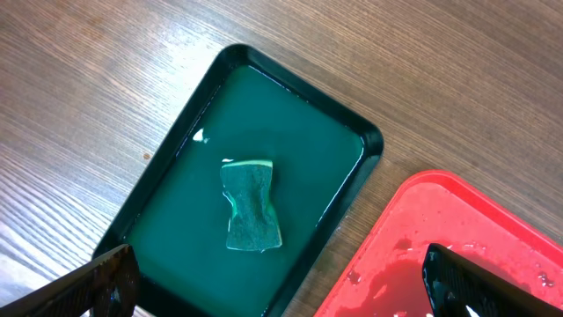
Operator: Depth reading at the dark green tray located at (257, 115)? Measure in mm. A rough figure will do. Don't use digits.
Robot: Three hundred fifteen millimetres
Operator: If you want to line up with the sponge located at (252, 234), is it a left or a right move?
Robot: Left
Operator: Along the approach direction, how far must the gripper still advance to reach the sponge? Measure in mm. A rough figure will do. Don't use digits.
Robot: One hundred fifty-seven millimetres
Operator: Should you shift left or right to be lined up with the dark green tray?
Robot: Left
